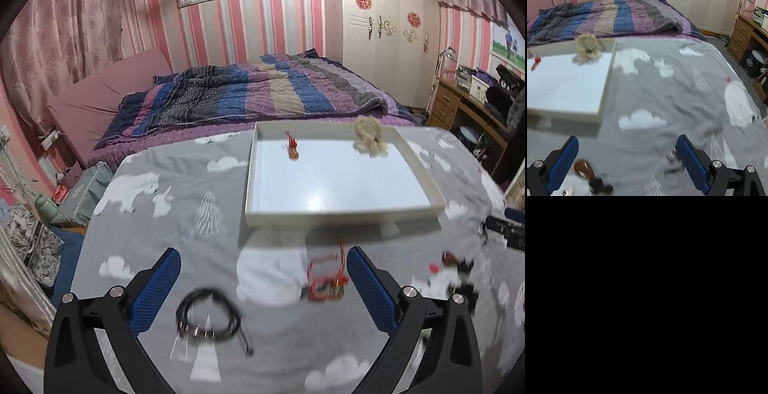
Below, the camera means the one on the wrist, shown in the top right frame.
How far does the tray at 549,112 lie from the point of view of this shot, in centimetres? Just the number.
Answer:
19.1
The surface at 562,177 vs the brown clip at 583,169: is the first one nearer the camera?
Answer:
Yep
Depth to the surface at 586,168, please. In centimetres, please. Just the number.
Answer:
16.5
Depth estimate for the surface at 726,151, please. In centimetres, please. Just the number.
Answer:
20.8
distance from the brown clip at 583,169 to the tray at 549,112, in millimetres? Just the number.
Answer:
117
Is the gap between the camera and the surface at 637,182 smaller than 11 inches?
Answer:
Yep
